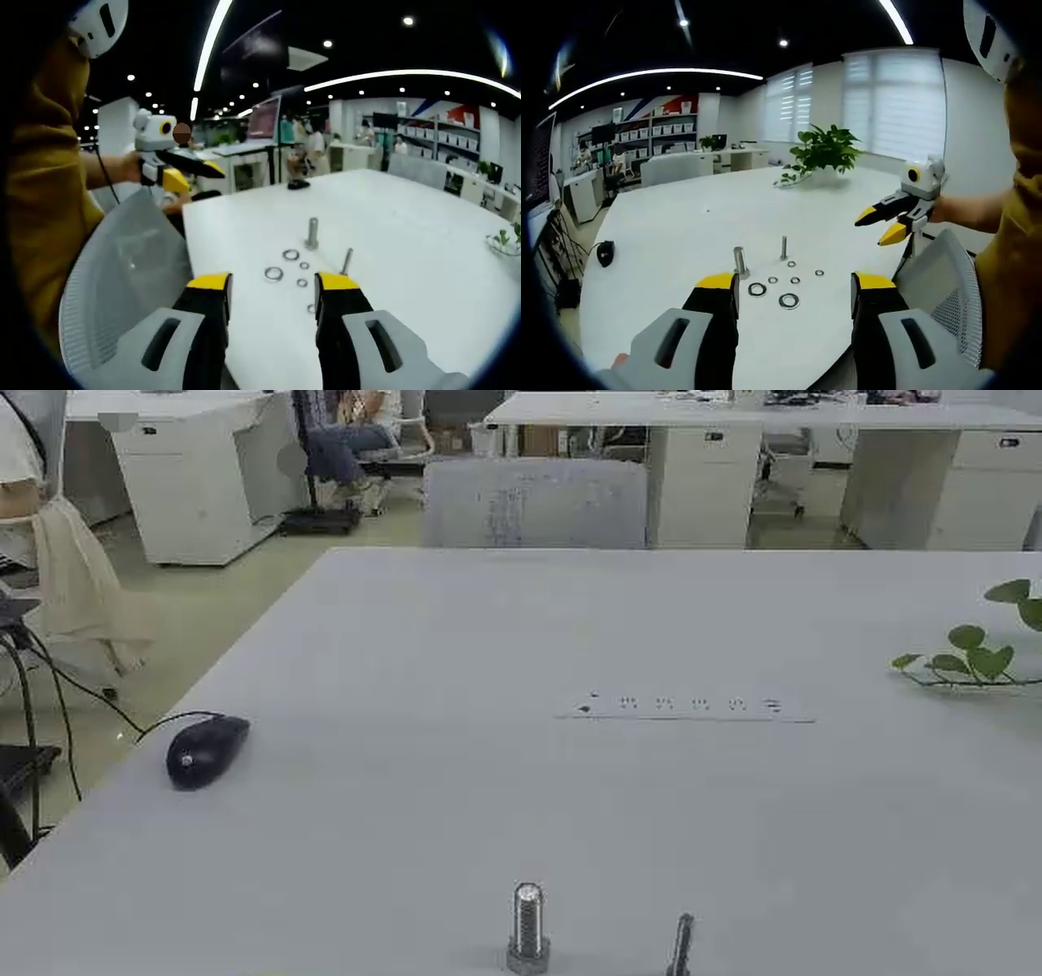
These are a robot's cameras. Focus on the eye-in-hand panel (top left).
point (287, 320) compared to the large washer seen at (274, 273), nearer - point (287, 320)
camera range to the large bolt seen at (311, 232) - 33.3 centimeters
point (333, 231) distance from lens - 38.8 centimeters
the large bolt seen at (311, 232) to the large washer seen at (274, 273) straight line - 11.2 centimeters
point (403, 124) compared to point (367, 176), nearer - point (367, 176)
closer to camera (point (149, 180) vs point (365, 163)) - point (149, 180)
